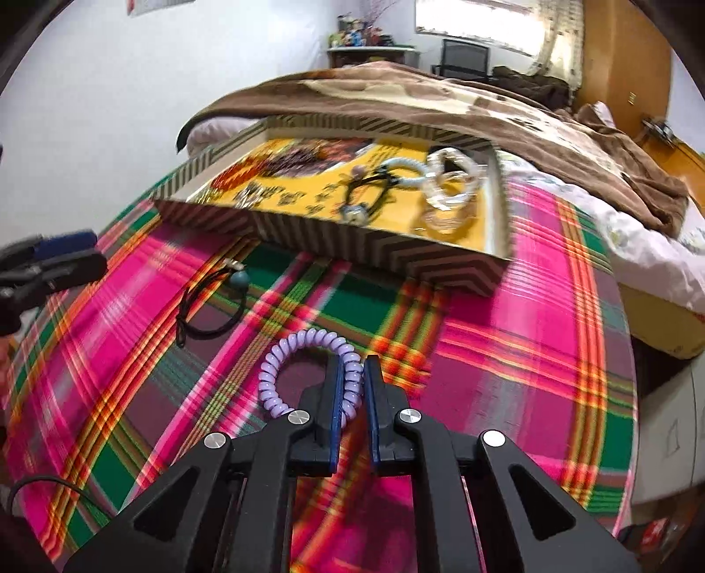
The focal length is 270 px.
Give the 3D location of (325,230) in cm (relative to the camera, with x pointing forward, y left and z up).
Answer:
(16.3, 1.5, 4.0)

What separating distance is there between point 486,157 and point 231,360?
0.34 metres

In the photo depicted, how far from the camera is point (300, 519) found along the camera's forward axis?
88 mm

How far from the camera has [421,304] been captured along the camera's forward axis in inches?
6.23

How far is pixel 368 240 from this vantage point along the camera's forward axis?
157mm

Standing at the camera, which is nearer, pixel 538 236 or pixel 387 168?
pixel 538 236

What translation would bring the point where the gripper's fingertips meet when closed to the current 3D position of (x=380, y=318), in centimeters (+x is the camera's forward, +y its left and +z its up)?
(2.4, -1.6, 2.4)

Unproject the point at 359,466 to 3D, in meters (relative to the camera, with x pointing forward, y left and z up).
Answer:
(0.104, -0.004, -0.076)

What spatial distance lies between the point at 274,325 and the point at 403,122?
0.959ft

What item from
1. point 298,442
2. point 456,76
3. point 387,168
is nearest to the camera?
point 298,442

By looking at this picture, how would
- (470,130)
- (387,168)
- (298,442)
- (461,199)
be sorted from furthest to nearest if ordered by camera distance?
(470,130), (387,168), (461,199), (298,442)

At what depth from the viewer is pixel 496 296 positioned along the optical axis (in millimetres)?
159

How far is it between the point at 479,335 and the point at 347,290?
0.08 metres

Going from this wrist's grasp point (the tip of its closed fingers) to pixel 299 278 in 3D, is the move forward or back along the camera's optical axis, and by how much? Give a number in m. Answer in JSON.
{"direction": "forward", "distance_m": 0.046}

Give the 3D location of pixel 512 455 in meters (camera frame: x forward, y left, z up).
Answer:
(0.053, -0.044, -0.043)

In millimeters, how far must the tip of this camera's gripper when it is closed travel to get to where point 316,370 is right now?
19

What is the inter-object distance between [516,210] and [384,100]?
0.66 m

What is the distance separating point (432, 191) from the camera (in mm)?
175

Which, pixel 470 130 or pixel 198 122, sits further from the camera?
pixel 198 122

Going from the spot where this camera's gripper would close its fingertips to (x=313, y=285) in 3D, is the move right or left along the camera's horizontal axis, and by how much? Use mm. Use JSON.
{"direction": "left", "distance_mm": 24}

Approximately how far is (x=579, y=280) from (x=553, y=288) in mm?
38

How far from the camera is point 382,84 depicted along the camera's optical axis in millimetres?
703

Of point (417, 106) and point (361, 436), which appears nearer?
point (361, 436)

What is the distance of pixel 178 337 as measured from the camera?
5.80 inches

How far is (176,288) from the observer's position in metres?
0.18

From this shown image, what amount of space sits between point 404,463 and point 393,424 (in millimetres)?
14

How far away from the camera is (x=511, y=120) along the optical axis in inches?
25.81
